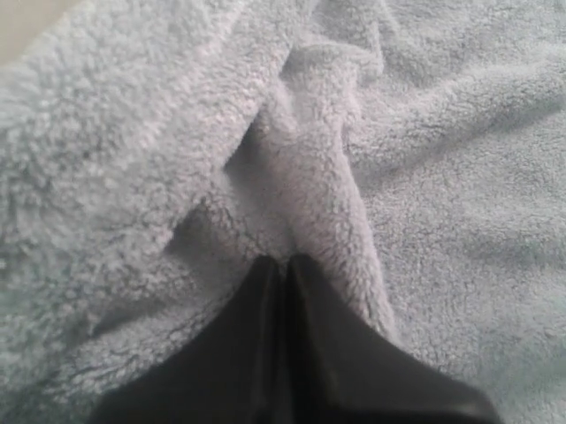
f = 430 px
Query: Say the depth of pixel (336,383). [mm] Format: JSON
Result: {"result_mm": 58}
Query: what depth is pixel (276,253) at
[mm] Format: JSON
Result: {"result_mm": 125}
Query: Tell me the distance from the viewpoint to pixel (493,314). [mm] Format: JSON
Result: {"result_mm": 135}
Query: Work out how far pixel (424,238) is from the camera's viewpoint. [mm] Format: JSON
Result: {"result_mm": 139}
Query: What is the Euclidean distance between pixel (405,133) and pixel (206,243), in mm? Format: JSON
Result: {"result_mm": 74}
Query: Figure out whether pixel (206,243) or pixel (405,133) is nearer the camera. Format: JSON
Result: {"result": "pixel (206,243)"}
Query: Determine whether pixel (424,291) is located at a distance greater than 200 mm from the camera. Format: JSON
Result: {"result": false}
